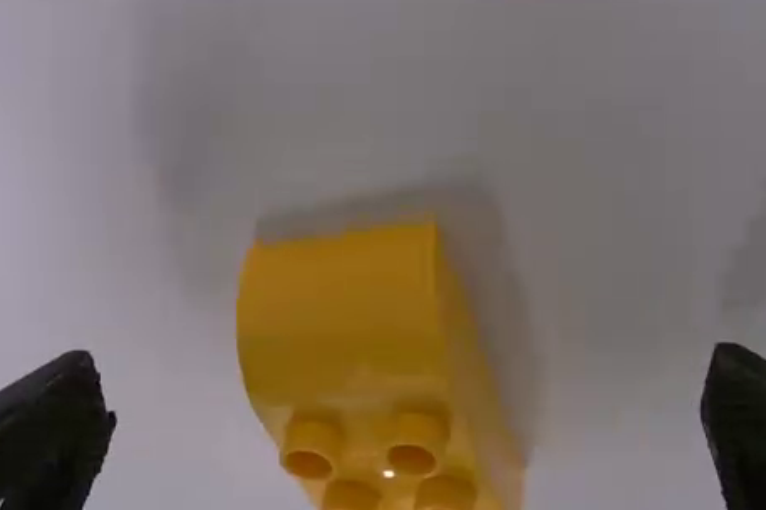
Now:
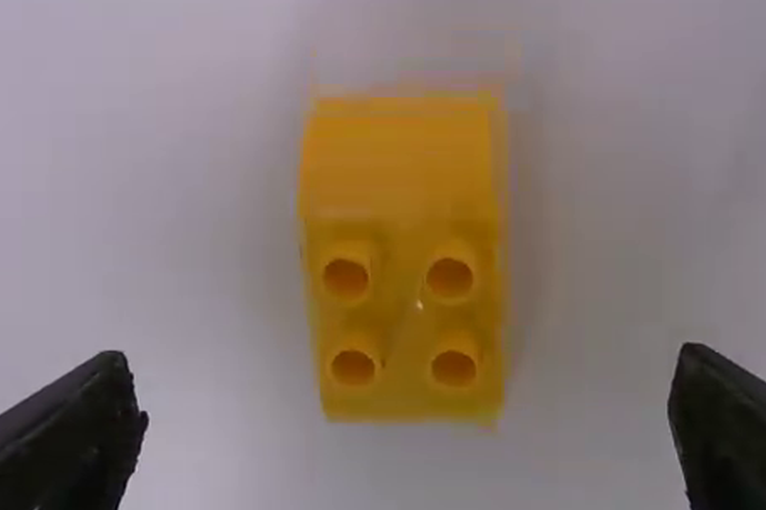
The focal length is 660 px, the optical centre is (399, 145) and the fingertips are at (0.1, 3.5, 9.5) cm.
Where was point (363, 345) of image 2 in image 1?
[349, 509]
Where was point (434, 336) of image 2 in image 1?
[415, 496]
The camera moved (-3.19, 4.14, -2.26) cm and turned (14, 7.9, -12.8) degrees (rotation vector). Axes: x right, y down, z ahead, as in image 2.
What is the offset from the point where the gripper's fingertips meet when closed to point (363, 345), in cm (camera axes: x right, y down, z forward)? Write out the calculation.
In image 1: (349, 509)
Lens distortion: small
Without the rotation = (349, 509) rotated by (-14, -7.9, 12.8) degrees = (118, 736)
Parallax in y = 736 − 345 = 391 px
Pixels from centre = 736 − 145 = 591 px
Depth = (focal length × move down − pixels from centre × move ahead) / parallax = (660 × 4.14 − 591 × (-2.26)) / 391 = (2732.4 − (-1335.66)) / 391 = 4068.06 / 391 = 10.4 cm
Right of the camera = (x − centre x) × depth / focal length = (363 − 399) × 10.4 / 660 = -0.6 cm
Down from the camera = (y − centre y) × depth / focal length = (345 − 145) × 10.4 / 660 = 3.2 cm
Offset = (right, down, depth) − fingertips = (-0.6, 3.2, 10.4) − (0.1, 3.5, 9.5) = (-0.7, -0.3, 0.9) cm
Between the fingers? maybe
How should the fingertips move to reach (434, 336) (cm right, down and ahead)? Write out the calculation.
In image 1: (415, 496)
Lens distortion: small
Without the rotation = (415, 496) rotated by (-14, -7.9, 12.8) degrees = (203, 729)
Parallax in y = 729 − 336 = 393 px
Pixels from centre = 729 − 145 = 584 px
Depth = (focal length × move down − pixels from centre × move ahead) / parallax = (660 × 4.14 − 584 × (-2.26)) / 393 = (2732.4 − (-1319.84)) / 393 = 4052.24 / 393 = 10.3 cm
Right of the camera = (x − centre x) × depth / focal length = (434 − 399) × 10.3 / 660 = 0.5 cm
Down from the camera = (y − centre y) × depth / focal length = (336 − 145) × 10.3 / 660 = 3.0 cm
Offset = (right, down, depth) − fingertips = (0.5, 3.0, 10.3) − (0.1, 3.5, 9.5) = (0.4, -0.5, 0.8) cm
Between the fingers? maybe
